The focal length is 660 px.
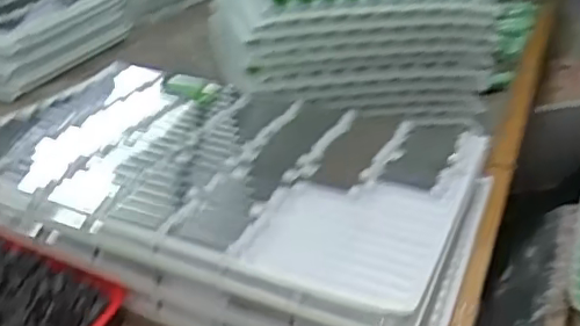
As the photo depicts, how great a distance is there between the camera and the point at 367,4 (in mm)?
795

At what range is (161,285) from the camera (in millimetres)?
551

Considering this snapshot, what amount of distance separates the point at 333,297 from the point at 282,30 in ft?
1.25

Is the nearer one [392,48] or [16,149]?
[16,149]

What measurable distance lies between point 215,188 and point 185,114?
18.4 cm

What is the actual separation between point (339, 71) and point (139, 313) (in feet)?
1.31

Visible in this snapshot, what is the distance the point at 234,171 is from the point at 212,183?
3.6 cm

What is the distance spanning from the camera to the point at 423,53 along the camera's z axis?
2.765 feet

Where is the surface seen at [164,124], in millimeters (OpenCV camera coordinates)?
(-145, -44, 748)

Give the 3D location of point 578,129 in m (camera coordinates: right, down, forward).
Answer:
(0.736, -0.088, 1.758)

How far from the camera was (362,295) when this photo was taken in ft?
1.64

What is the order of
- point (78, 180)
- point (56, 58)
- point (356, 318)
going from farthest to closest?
1. point (56, 58)
2. point (78, 180)
3. point (356, 318)

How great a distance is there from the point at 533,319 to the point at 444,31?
15.96 inches

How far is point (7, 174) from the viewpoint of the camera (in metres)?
0.61

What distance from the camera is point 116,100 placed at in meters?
0.78

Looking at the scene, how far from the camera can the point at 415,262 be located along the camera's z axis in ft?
1.79

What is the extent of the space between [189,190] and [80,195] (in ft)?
0.33

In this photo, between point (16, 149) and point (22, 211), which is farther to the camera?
point (16, 149)

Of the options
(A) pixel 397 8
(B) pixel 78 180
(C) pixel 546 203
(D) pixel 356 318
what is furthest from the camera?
(C) pixel 546 203

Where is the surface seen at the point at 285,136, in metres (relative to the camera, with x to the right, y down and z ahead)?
(-0.005, -0.030, 0.740)

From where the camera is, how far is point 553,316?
922 millimetres

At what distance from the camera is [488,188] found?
0.75 m

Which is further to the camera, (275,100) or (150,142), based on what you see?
(275,100)
